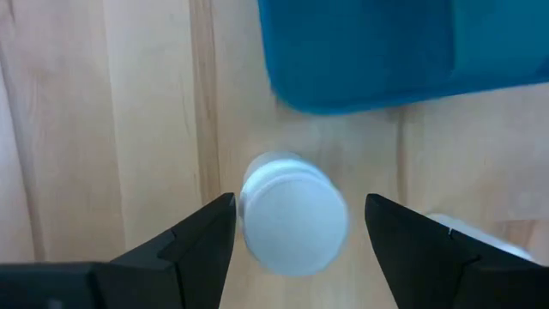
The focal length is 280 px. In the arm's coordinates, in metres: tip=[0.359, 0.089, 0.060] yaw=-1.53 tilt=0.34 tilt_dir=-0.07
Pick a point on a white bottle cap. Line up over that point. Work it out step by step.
White bottle cap: pixel (292, 207)
Spot straight below the gripper: (302, 205)
Gap right in the image: about -0.005 m
Gap up in the image: about 0.003 m
Image right, in the arm's axes = (cos(yaw), sin(yaw)) = (cos(-1.53), sin(-1.53)) = (0.041, -0.999)
Image up, in the arm's axes = (-sin(yaw), cos(yaw)) = (0.999, 0.041)
Move = gap right * image right + gap up * image up = -0.005 * (0.041, -0.999) + 0.003 * (0.999, 0.041) = (0.003, 0.005) m
New position = tip + move = (0.359, 0.089) + (0.003, 0.005) = (0.362, 0.094) m
Length of the move = sqrt(0.003^2 + 0.005^2) = 0.006 m
Lined up to begin with (within 0.02 m)? 0.006 < 0.02, so yes
